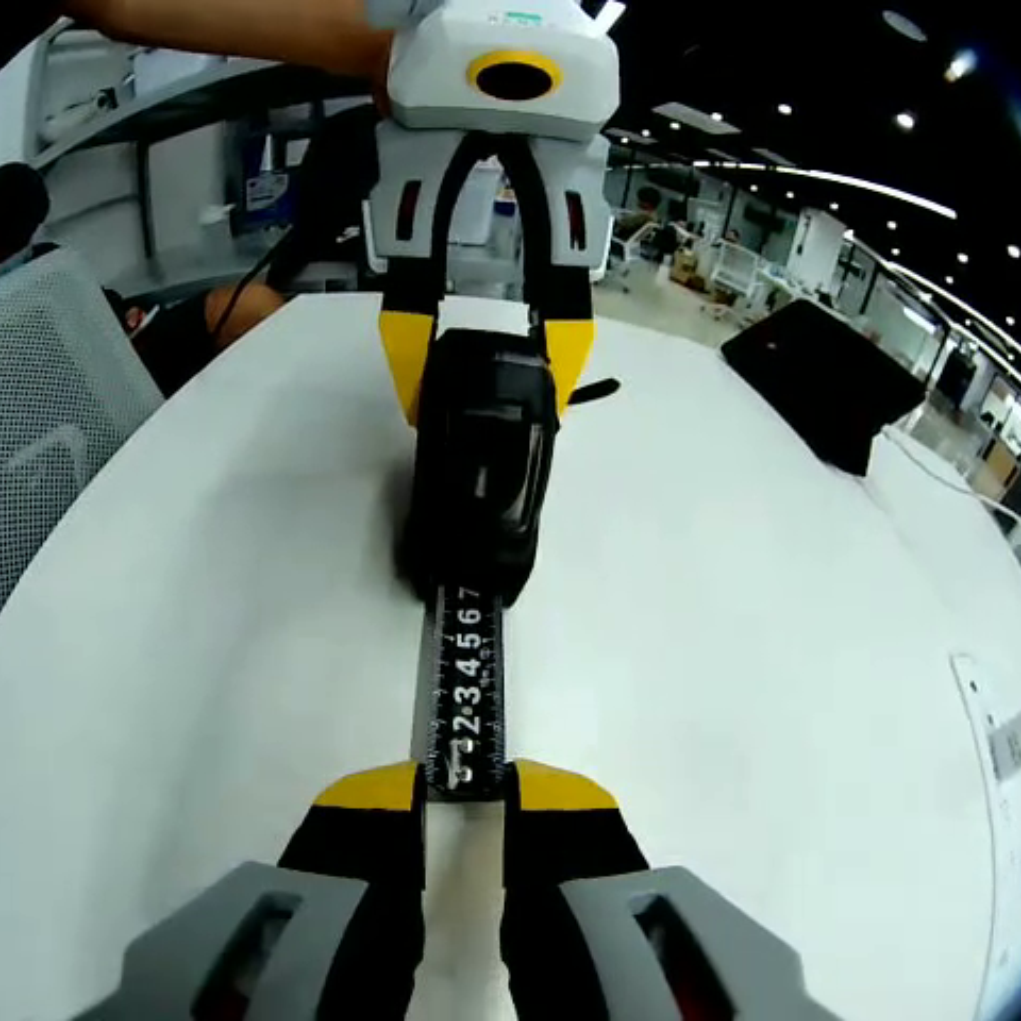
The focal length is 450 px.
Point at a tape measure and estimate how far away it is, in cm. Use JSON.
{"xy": [464, 766], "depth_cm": 11.8}
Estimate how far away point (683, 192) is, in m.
3.71
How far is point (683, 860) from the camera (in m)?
0.11
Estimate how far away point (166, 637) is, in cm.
14.9
